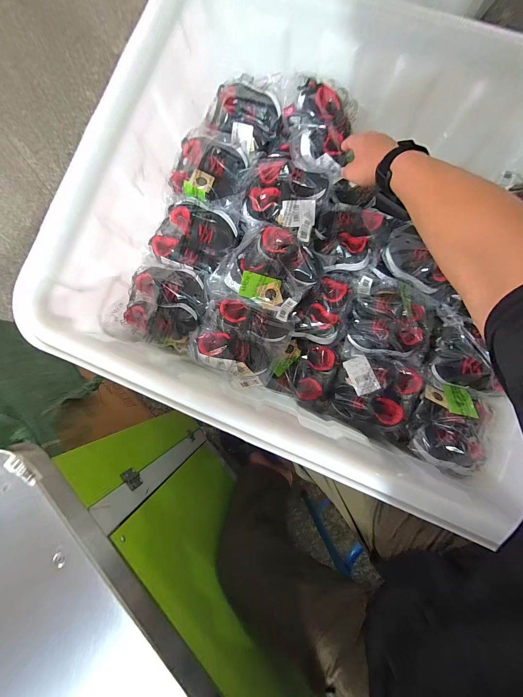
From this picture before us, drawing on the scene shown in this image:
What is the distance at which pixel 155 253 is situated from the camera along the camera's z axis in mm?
607

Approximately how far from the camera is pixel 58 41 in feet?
4.09

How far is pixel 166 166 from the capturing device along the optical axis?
2.004 feet

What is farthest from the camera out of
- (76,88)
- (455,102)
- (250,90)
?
(76,88)

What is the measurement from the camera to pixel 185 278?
1.898 feet

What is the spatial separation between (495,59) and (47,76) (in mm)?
1742

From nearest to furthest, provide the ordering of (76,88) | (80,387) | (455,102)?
(455,102) → (80,387) → (76,88)

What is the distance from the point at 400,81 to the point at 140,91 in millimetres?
478

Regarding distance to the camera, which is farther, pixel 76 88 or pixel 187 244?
pixel 76 88

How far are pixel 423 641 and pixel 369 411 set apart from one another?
331mm

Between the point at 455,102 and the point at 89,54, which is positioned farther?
the point at 89,54

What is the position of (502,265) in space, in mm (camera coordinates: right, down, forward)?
(204, -70, 232)

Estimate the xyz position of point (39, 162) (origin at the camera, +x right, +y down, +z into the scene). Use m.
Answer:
(-0.977, -0.818, 1.205)

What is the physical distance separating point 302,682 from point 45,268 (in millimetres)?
805

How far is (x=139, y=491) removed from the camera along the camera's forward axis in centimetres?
54.5

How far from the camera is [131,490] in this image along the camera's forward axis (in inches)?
20.64

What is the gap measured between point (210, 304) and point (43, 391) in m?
0.53

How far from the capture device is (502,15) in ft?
3.37

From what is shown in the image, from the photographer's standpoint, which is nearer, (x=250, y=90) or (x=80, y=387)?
(x=250, y=90)

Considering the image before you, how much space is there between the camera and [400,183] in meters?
0.36

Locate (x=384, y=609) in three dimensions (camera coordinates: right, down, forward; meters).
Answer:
(0.182, 0.389, 0.408)

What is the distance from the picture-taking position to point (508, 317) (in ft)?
0.69

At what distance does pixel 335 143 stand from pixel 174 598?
85.2 centimetres
